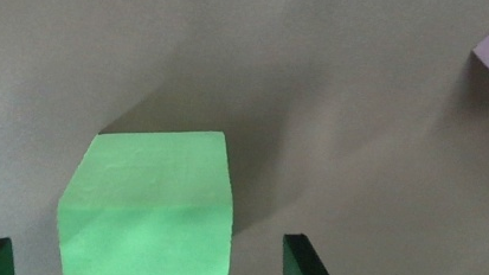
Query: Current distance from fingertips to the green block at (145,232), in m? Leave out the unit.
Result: 0.020
